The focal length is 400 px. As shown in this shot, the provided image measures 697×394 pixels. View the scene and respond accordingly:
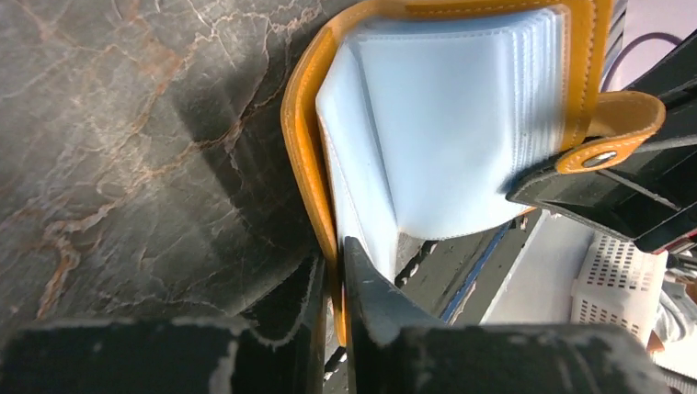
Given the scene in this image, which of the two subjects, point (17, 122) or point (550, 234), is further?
point (550, 234)

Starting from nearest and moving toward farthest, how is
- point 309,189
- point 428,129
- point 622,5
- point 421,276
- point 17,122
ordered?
point 17,122 < point 309,189 < point 428,129 < point 421,276 < point 622,5

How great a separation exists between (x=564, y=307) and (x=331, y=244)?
2.069 feet

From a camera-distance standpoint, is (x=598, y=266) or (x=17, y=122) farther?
(x=598, y=266)

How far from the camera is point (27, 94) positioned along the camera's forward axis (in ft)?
0.25

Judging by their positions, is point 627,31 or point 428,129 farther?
point 627,31

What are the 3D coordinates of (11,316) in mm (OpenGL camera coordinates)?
(-72, -26, -82)

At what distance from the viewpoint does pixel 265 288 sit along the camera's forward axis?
137 mm

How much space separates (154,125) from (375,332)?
7.3cm

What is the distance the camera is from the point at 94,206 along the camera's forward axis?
0.298 feet

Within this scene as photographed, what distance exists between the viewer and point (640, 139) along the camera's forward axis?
0.404 ft

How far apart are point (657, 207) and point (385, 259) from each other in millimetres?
121

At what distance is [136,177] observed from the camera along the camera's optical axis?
9.7 cm

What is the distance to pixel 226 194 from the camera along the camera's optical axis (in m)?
0.12

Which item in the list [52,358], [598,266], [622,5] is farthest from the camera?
[598,266]

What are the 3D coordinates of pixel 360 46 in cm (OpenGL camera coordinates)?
(0.4, 4.8, -12.6)

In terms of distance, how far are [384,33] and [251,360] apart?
4.29 inches

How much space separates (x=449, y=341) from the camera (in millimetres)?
33

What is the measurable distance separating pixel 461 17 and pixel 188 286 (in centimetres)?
11.4

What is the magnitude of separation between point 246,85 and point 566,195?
0.434ft

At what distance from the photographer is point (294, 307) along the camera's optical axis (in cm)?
8.5

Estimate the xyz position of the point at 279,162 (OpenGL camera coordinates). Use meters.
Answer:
(-0.023, 0.012, -0.131)

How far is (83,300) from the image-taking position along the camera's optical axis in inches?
3.65
